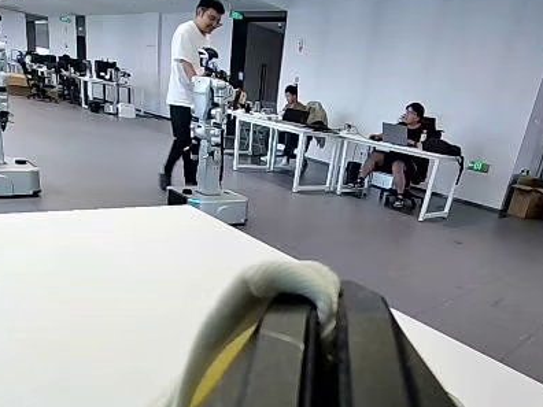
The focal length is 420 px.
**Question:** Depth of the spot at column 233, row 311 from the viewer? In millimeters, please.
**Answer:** 89 mm

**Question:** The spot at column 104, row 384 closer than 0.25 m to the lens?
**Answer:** No

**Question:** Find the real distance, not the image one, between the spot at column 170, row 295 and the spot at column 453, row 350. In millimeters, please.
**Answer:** 352 mm

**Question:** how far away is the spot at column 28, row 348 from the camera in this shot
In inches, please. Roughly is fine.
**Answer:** 15 in

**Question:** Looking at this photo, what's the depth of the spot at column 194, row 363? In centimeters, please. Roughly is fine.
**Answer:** 9 cm

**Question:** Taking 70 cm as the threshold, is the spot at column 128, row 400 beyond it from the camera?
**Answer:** No

